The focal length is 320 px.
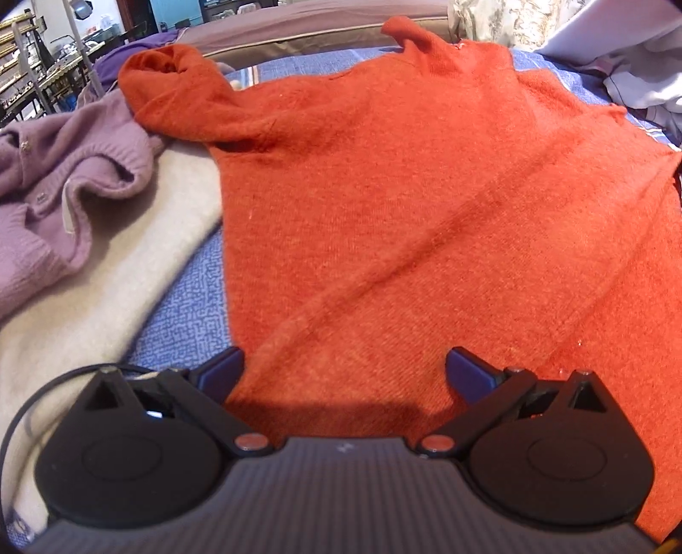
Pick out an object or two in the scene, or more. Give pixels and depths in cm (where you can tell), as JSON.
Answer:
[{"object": "orange knitted sweater", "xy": [405, 205], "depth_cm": 20.1}, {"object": "lilac cardigan", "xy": [64, 171]}, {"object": "cream knit garment", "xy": [107, 256], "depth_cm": 19.3}]

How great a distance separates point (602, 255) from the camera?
161 mm

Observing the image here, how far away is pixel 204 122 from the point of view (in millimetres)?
229

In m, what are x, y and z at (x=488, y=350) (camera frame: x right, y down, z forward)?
(0.070, 0.036, 0.144)

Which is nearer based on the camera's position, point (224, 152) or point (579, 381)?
point (579, 381)

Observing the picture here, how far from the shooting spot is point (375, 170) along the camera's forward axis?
8.81 inches

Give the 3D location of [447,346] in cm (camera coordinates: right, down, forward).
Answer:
(4.8, 3.3, 14.5)

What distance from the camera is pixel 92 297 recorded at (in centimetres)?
16.5

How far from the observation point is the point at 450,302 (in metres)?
0.159

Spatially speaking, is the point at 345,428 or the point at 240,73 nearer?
the point at 345,428

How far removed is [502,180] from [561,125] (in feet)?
0.587

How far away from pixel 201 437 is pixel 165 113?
29.7 cm

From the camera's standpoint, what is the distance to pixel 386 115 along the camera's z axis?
0.266 metres

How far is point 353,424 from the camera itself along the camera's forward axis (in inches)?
5.11

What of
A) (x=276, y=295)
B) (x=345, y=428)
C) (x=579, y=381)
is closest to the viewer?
(x=579, y=381)

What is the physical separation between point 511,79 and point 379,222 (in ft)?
1.020

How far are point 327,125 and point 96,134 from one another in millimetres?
290

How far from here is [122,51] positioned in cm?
56.2
